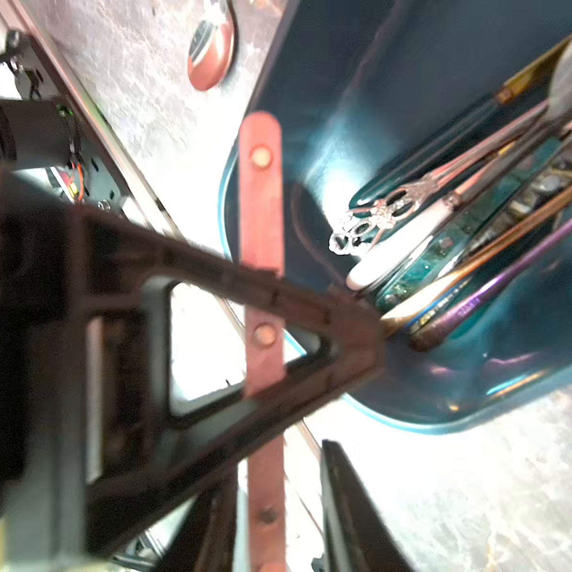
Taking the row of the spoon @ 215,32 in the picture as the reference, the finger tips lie below it.
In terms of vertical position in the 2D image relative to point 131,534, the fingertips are further up.
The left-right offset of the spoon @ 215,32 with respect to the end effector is 0.044 metres to the left.
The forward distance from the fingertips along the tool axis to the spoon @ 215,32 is 0.195 metres.
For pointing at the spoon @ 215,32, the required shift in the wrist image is up.
